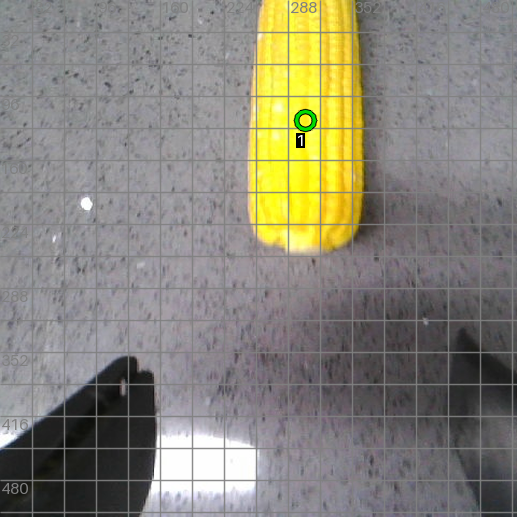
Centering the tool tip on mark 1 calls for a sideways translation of 0.3 centimeters to the right.
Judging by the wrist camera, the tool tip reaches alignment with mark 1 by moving up.
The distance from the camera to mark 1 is 22.6 centimeters.
